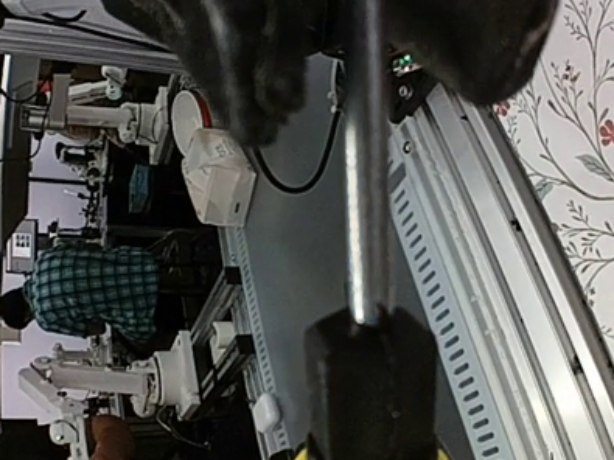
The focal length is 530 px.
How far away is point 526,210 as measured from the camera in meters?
0.324

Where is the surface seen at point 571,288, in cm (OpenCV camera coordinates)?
(15.7, 3.7, 29.0)

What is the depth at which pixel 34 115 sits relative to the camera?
0.799m

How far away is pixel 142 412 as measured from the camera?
977 mm

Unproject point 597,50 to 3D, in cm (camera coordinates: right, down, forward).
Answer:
(17.1, -10.6, 26.8)

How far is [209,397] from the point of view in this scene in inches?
35.48

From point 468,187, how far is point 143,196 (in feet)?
10.060

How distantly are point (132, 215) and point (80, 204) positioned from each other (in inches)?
24.58

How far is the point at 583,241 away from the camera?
0.281m

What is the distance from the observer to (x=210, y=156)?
0.775 m

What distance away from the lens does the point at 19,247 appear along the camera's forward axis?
3298 millimetres

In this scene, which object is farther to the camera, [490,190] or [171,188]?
[171,188]

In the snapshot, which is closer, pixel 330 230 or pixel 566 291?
pixel 566 291

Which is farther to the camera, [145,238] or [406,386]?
[145,238]

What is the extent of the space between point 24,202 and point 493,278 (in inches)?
35.00

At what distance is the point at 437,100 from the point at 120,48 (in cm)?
47.0

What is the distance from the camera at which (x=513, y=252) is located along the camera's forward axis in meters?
0.330
